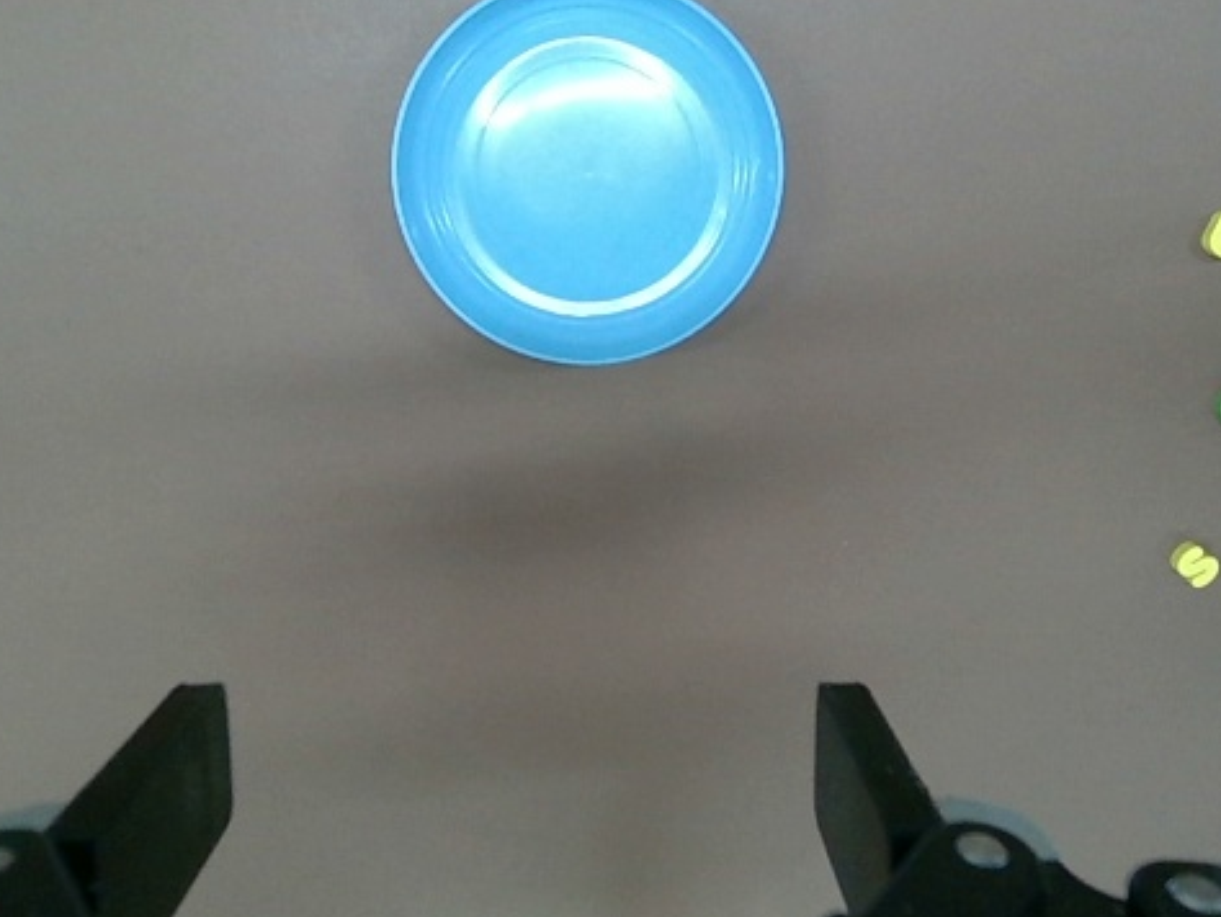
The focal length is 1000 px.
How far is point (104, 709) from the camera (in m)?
0.57
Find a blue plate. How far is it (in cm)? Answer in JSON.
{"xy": [588, 160], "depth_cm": 52.0}
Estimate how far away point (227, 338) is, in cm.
53.7
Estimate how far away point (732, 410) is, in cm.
55.2
